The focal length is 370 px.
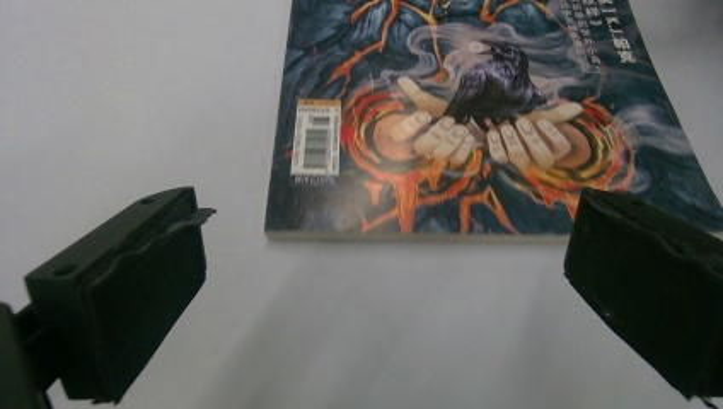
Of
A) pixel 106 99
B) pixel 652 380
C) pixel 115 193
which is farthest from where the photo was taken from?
pixel 106 99

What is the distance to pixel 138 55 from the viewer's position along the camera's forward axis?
0.190 meters

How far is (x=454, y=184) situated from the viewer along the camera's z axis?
0.512 ft

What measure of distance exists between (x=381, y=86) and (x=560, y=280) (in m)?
0.115

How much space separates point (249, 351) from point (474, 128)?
131 mm

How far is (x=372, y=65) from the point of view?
18.2 centimetres

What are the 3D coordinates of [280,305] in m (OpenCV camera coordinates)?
(-0.030, 0.038, 0.139)

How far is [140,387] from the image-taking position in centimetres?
12.6

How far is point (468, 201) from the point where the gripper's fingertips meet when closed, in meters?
0.054

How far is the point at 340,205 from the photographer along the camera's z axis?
0.152m

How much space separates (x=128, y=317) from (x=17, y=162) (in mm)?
154

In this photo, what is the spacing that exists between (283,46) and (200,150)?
7.3cm

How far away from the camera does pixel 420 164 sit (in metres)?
0.160

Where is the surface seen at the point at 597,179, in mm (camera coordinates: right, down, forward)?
(102, -11, 160)

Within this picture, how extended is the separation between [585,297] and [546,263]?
7.3cm

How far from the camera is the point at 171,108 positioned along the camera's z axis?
0.176 meters

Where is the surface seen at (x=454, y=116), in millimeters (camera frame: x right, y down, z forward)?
(43, -41, 170)

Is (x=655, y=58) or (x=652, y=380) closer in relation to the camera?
(x=652, y=380)

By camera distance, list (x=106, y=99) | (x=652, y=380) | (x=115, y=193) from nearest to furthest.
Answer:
(x=652, y=380) < (x=115, y=193) < (x=106, y=99)

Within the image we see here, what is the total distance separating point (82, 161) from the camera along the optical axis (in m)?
0.163

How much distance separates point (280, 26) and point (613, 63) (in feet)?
0.576

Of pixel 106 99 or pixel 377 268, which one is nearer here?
pixel 377 268

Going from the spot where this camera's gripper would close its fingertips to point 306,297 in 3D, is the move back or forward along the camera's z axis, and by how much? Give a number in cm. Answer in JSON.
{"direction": "forward", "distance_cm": 2.9}

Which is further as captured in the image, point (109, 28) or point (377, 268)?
point (109, 28)

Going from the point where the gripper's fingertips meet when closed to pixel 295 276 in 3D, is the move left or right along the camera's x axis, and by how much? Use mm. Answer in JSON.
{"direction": "left", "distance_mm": 35}

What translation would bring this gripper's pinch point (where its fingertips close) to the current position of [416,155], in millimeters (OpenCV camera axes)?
(14, -23, 49)

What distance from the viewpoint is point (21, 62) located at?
18.5cm
